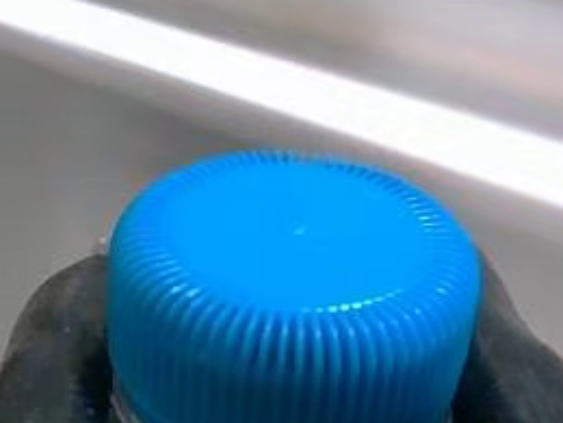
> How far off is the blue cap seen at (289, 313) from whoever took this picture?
6.3 centimeters
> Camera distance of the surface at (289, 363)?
6.2 centimeters
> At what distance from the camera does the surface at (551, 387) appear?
7.0 centimeters
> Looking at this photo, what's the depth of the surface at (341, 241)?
7.2 centimeters
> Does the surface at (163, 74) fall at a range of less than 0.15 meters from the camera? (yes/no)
no
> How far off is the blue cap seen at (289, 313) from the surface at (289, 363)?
0.4 centimeters
